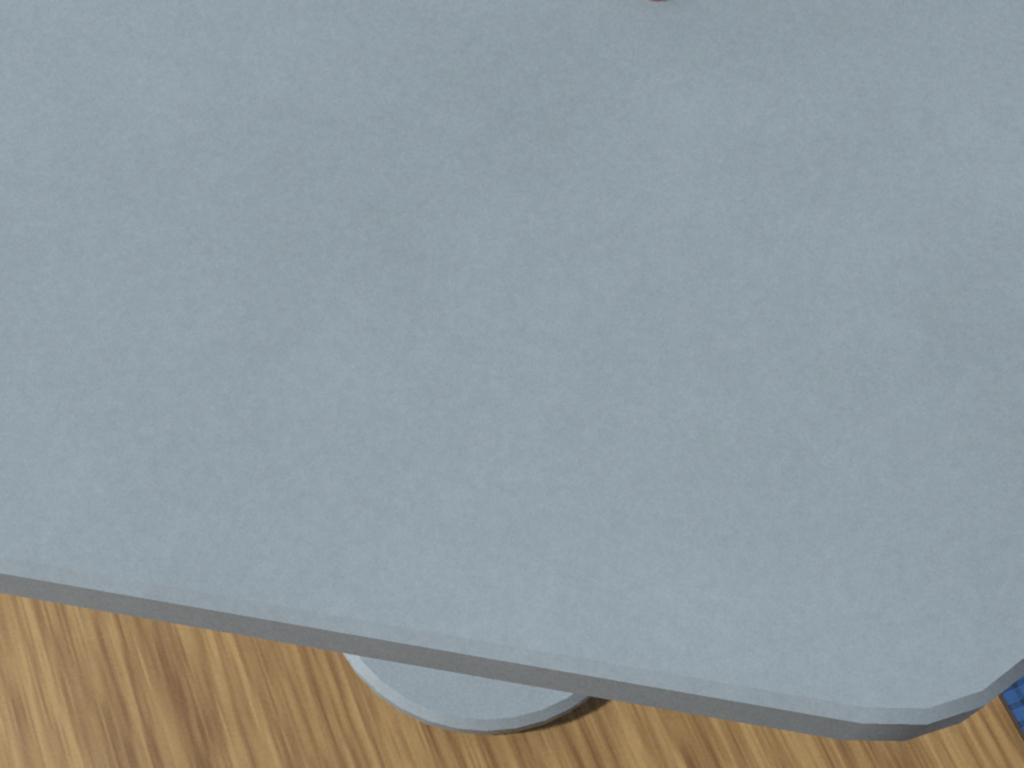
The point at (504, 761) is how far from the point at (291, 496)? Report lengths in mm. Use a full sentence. Taking depth into account, the point at (291, 496) and the point at (504, 761) are 214 millimetres apart.
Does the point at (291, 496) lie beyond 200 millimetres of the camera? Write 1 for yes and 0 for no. 0
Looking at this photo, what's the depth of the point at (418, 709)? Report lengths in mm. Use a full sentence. Looking through the camera, the point at (418, 709) is about 312 millimetres away.
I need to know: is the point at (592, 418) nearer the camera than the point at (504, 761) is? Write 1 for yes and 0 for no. 1
